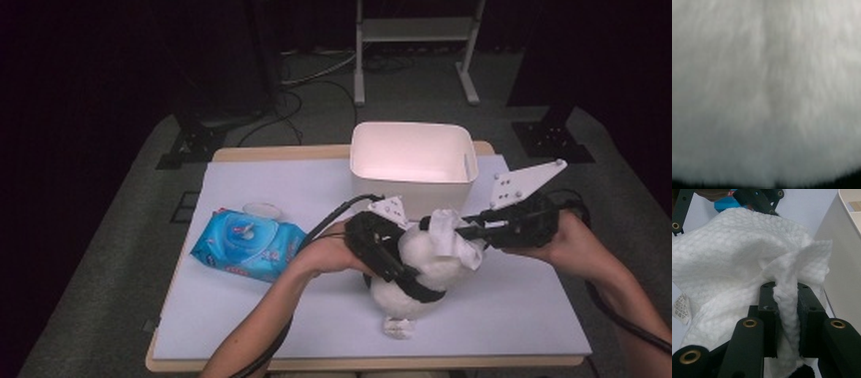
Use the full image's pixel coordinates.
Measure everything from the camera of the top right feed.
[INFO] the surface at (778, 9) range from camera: 2.7 in.
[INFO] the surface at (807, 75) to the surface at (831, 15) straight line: 0.4 in.
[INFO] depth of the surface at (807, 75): 2.7 in.
